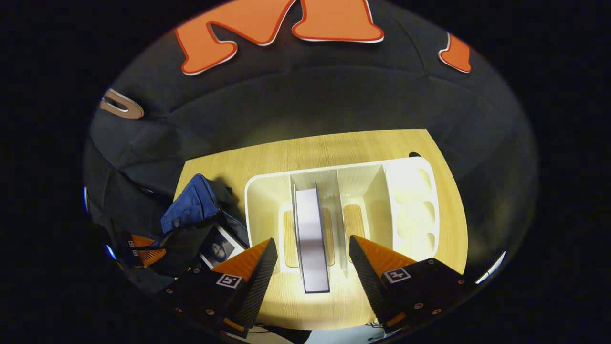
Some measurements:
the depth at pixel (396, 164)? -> roughly 0.226 m
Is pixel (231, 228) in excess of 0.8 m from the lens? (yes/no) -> no
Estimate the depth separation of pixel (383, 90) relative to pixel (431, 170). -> roughly 0.065 m
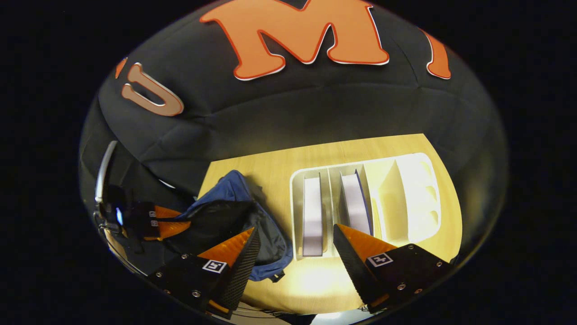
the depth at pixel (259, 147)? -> roughly 0.596 m
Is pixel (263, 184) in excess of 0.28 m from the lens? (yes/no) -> yes
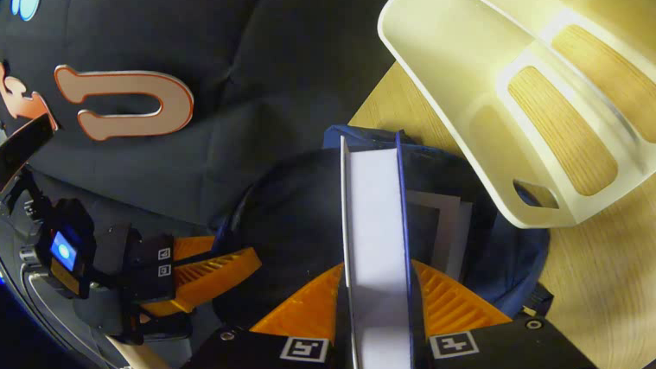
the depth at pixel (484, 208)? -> roughly 0.262 m
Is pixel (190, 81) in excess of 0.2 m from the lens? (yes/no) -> yes
